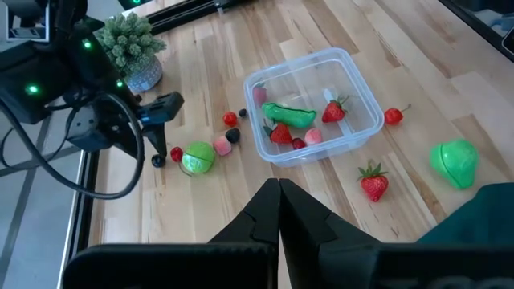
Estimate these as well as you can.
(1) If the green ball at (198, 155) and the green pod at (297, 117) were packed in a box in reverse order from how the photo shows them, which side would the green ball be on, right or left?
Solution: right
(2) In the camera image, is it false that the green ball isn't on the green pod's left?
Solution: yes
